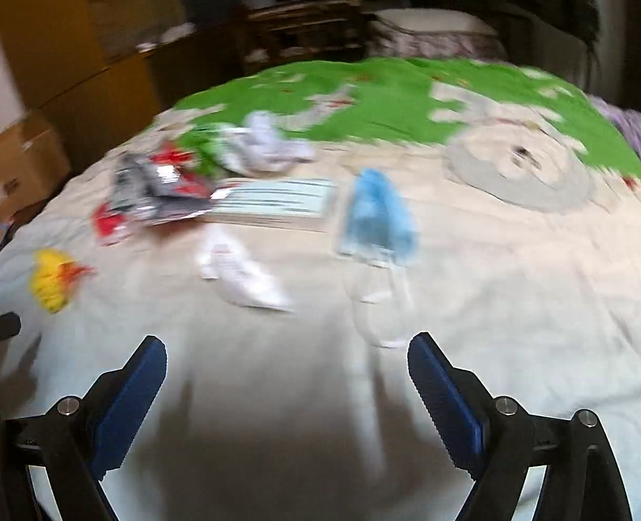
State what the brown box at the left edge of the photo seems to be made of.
Cardboard
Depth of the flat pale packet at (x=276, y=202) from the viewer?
238 mm.
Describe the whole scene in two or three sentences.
Two dark gripper jaws with blue pads reach over a pale sheet with a green patterned area at the far end. Scattered on the sheet are crumpled wrappers, a flat pale packet, a light blue item with white loops and a small yellow item. The background is dim, with a brown box on the left and furniture behind.
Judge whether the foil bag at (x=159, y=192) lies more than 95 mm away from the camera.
Yes.
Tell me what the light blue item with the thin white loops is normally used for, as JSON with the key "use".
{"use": "covering the nose and mouth"}
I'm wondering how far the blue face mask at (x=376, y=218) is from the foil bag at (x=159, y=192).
167 mm.
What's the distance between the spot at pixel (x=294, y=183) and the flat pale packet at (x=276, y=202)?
24 mm.
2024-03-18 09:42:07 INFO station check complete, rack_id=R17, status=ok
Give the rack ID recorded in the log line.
R17
